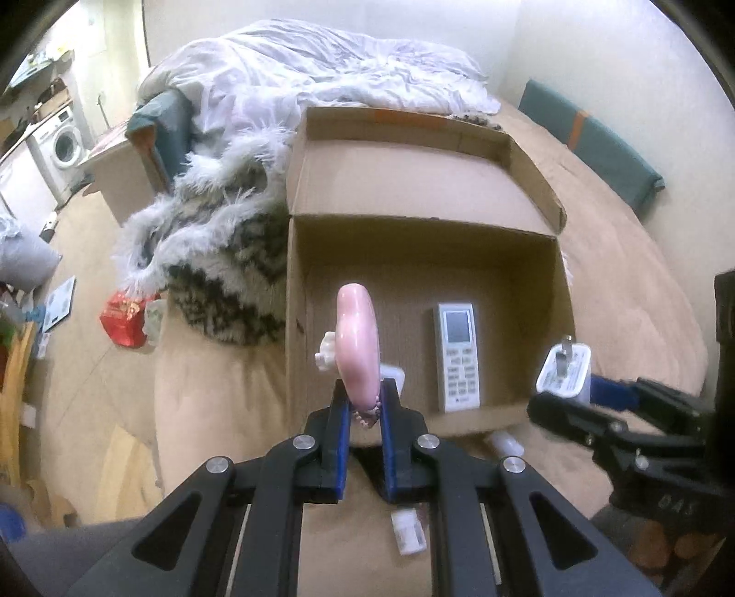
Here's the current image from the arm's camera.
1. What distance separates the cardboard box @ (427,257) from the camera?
about 317 mm
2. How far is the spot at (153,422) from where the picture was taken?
about 636 mm
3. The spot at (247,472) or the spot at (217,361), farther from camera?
the spot at (217,361)
